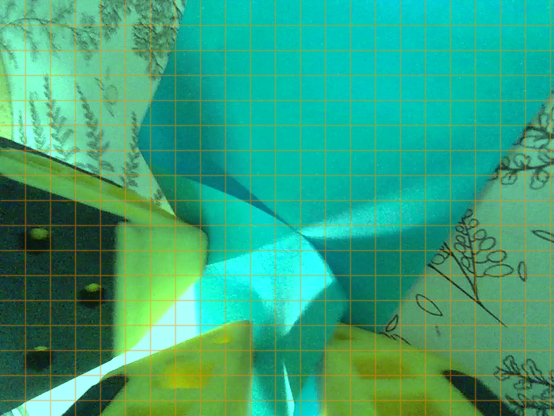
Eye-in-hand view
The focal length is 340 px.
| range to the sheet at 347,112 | 8 centimetres |
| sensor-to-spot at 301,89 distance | 9 centimetres |
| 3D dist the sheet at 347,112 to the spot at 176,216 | 7 centimetres |
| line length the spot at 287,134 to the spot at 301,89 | 1 centimetre |
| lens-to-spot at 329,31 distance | 8 centimetres |
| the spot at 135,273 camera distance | 8 centimetres |
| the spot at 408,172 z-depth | 7 centimetres |
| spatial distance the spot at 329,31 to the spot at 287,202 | 4 centimetres |
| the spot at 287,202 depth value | 9 centimetres |
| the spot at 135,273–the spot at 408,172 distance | 7 centimetres |
